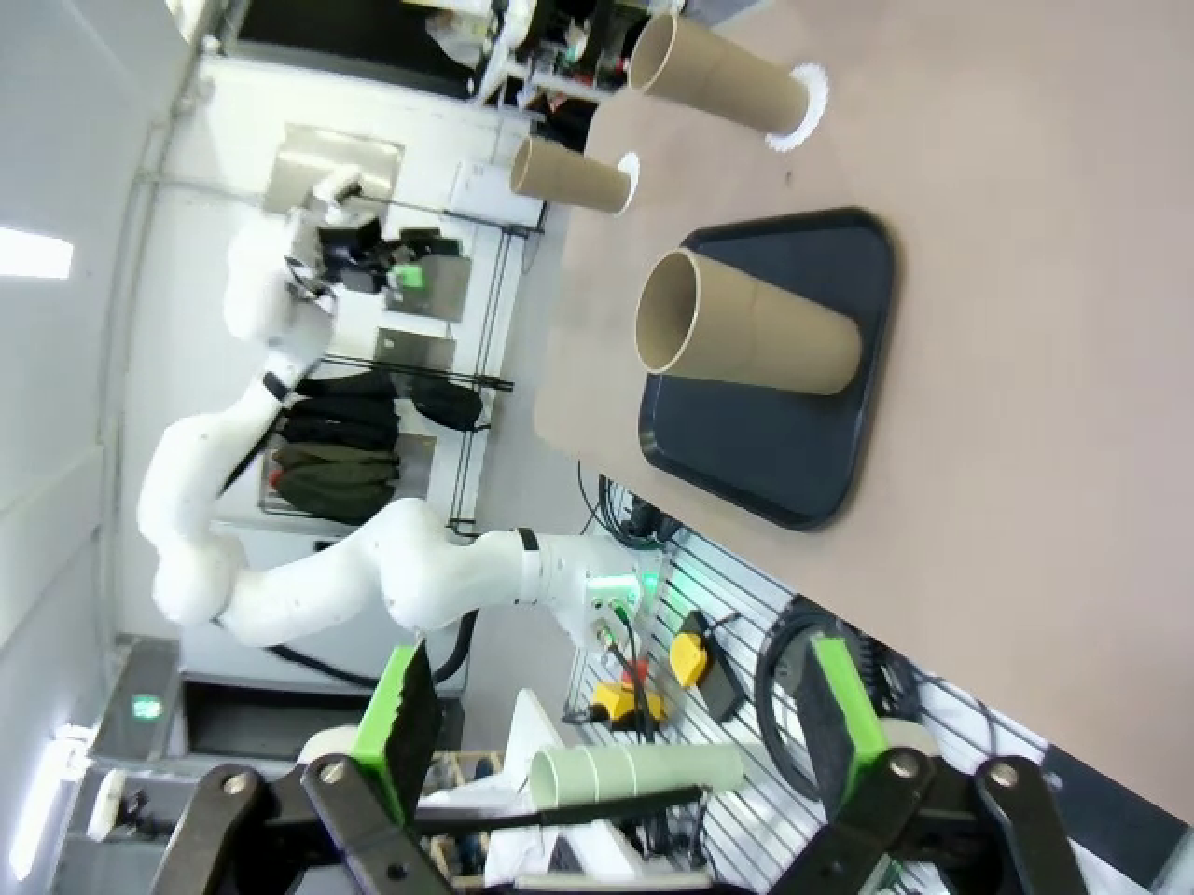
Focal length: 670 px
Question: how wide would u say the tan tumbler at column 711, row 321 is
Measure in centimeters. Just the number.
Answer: 7.2

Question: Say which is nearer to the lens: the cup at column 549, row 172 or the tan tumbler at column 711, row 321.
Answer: tan tumbler

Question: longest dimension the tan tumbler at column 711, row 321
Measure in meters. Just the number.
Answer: 0.171

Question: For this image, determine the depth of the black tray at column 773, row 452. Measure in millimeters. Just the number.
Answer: 573

